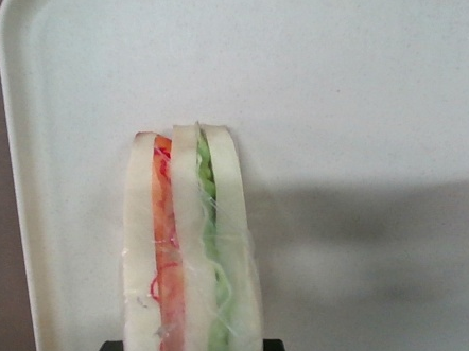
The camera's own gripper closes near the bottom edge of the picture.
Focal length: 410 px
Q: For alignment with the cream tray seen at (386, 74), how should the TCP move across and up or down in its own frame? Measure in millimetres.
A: 89 millimetres right, 108 millimetres up
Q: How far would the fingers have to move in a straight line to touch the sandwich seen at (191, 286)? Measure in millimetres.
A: 39 millimetres
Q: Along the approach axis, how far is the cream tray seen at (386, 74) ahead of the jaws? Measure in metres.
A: 0.043 metres
